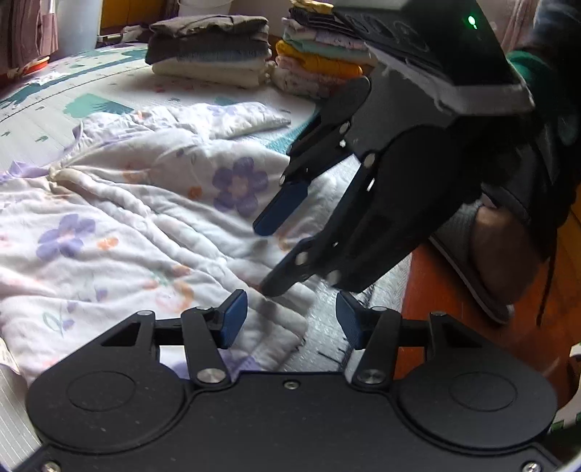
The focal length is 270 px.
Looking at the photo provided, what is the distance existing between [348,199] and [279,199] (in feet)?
0.25

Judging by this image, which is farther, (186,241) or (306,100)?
(306,100)

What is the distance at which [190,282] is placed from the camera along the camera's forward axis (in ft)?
0.62

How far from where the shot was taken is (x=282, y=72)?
589mm

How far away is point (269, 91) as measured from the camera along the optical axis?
583mm

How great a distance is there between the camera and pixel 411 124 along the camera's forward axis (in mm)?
105

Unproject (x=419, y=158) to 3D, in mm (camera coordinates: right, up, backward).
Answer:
(54, 31, -99)

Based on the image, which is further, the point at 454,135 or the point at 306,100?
the point at 306,100

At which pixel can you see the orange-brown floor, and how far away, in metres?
(454,308), 0.247 metres

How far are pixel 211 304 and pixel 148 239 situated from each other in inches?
3.13

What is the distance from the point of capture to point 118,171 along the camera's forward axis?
23.1cm

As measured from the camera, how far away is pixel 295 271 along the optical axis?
0.521ft

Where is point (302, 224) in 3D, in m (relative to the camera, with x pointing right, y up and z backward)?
(0.010, 0.008, -0.243)

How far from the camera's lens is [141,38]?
100.9 centimetres

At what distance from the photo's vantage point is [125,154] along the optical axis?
0.24m

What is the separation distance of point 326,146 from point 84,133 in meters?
0.31

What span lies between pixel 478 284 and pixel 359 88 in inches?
10.83

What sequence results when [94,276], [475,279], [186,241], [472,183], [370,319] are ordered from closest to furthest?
1. [472,183]
2. [370,319]
3. [94,276]
4. [186,241]
5. [475,279]
